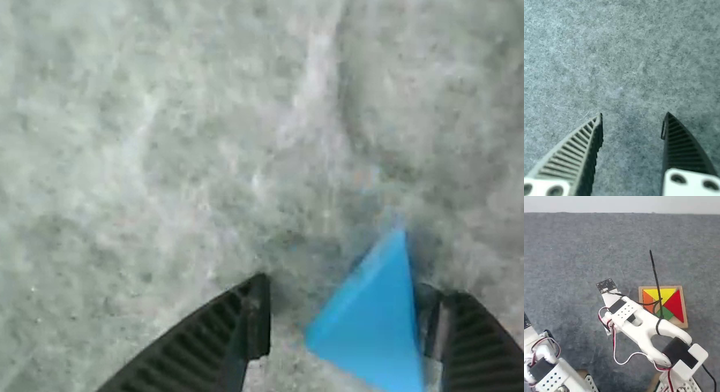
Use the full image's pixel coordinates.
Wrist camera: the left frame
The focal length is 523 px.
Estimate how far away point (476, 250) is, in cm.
11.5
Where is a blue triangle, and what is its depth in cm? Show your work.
Pixel: (376, 307)
Opposite edges: (305, 333), (418, 317)
Size in the image = √((418 - 305)² + (333 - 317)²) = 114 px
True size ≈ 2.6 cm
Depth = focal length × true size / size in the image = 523 × 2.6 / 114 = 11.9 cm
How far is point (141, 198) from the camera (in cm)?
11.5
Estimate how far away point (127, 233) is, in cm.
11.8
